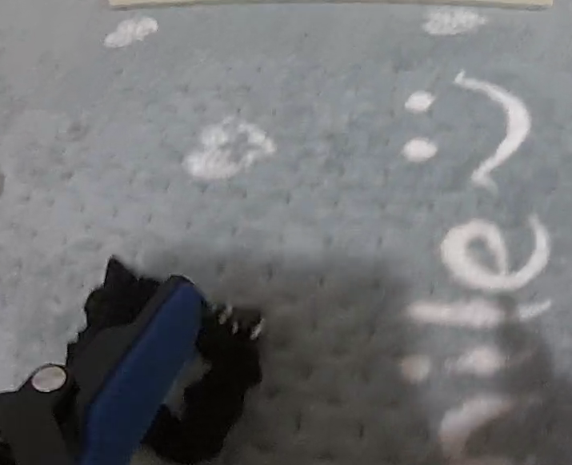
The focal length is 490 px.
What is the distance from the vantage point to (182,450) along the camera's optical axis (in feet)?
0.455

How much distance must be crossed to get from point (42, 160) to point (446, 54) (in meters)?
0.225

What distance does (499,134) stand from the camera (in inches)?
7.79

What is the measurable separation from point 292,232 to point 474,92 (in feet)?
0.372

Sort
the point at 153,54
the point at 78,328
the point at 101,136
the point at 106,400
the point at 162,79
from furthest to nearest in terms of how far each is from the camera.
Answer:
1. the point at 153,54
2. the point at 162,79
3. the point at 101,136
4. the point at 78,328
5. the point at 106,400

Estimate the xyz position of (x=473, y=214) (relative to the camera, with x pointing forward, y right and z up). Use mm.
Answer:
(178, 70, 6)

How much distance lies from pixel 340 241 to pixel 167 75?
0.508ft

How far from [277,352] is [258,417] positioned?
23 millimetres

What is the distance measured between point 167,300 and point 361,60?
0.621ft

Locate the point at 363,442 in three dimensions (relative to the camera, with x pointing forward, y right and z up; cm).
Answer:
(13.6, 2.0, -6.3)

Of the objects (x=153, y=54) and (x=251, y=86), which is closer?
(x=251, y=86)

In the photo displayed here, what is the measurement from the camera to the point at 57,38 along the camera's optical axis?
32.9cm

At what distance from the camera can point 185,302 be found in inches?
4.40

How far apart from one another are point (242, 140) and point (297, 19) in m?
0.112

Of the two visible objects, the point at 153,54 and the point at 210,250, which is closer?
the point at 210,250

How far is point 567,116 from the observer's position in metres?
0.197

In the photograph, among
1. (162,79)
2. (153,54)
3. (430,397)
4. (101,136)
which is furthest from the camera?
(153,54)

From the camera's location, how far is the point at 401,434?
0.444 feet

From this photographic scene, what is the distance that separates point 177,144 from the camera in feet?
0.751

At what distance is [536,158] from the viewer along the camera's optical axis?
18.7 centimetres

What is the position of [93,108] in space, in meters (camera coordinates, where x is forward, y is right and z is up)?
(0.262, -0.113, 0.065)

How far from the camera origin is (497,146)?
0.195 m

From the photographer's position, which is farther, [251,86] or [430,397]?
[251,86]
